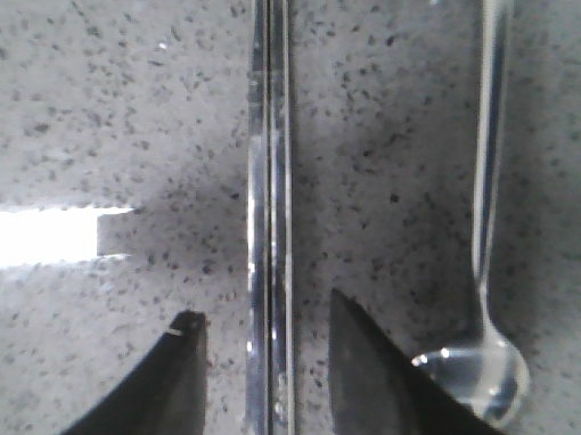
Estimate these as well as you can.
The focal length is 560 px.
vertical error from the gripper's centerline to the slim shiny metal utensil handle at (280, 159), wrist view	2.7 centimeters up.
horizontal and vertical TCP correction for the thin metal utensil at (481, 369)	6.0 centimeters to the right, 3.2 centimeters down.
left/right shift for the slim shiny metal utensil handle at (280, 159)	0.2 centimeters to the right.
the slim shiny metal utensil handle at (280, 159) depth estimate	15.2 centimeters.
